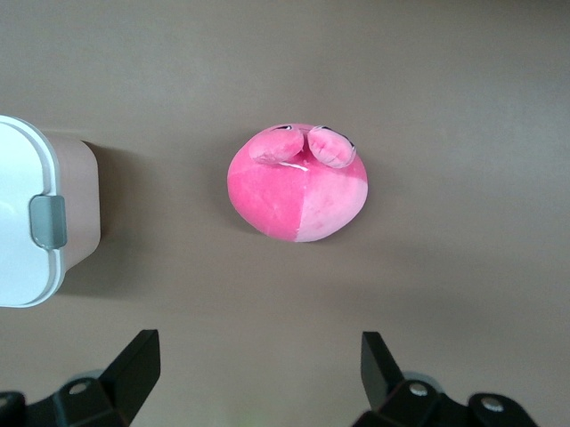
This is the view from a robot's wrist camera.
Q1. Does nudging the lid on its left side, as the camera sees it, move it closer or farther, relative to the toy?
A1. Closer

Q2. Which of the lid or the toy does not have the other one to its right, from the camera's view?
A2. The toy

